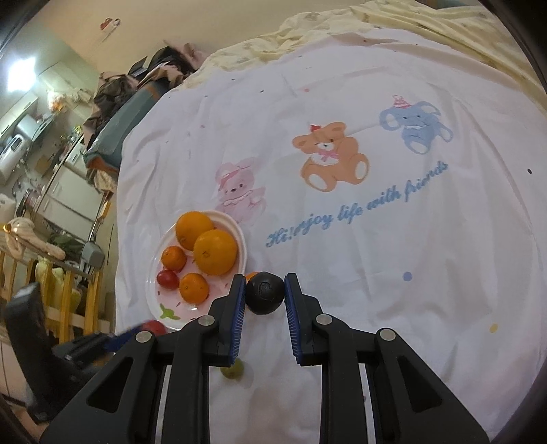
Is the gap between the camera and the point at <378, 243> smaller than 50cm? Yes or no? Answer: Yes
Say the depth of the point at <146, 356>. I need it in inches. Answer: The camera is 2.1in from the point at <146, 356>.
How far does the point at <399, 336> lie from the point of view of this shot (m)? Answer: It's roughly 0.061m from the lens.
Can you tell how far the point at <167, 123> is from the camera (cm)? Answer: 56.1cm from the camera.
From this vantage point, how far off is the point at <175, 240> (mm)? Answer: Estimated at 352mm.
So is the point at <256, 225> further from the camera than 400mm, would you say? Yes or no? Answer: No
